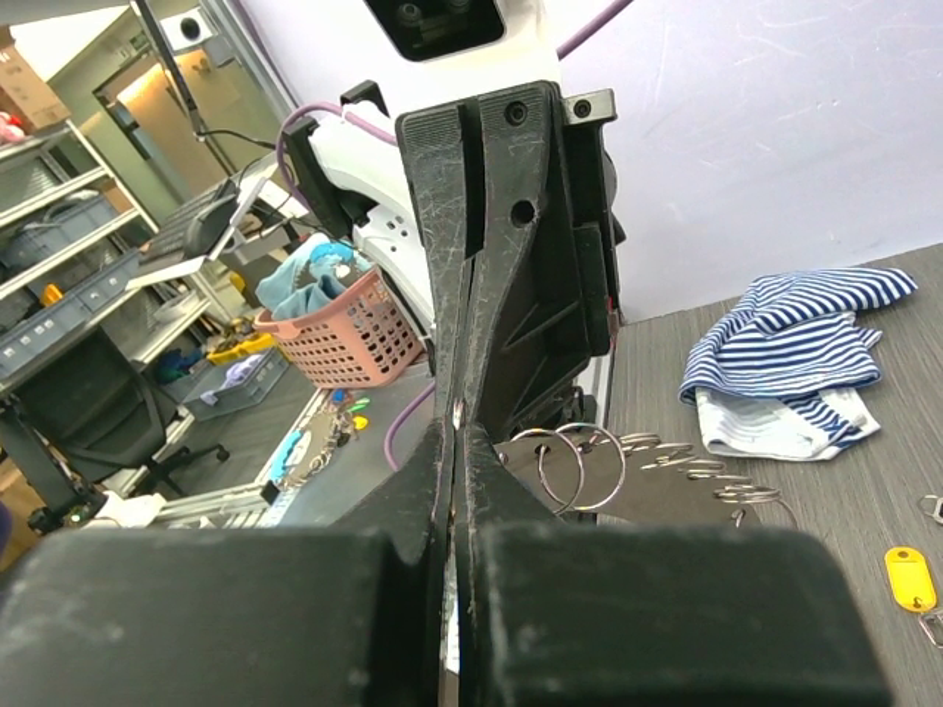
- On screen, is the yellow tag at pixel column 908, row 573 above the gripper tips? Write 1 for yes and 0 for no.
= 0
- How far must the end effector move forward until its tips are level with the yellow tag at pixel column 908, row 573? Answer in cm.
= 5.5
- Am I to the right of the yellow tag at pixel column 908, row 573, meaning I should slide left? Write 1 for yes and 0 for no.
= 0
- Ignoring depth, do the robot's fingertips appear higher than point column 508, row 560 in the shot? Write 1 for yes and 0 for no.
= 1
